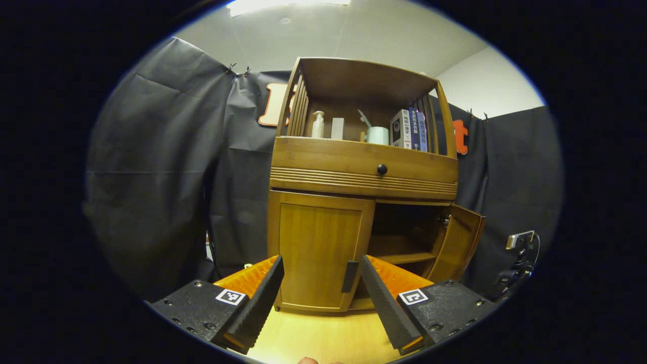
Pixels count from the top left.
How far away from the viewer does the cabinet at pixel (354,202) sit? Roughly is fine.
15 inches
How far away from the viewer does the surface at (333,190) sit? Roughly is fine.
15 inches
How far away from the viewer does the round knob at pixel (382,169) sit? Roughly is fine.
14 inches
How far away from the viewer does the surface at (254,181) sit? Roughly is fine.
29 inches
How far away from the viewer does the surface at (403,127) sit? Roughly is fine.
22 inches
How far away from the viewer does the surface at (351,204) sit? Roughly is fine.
15 inches
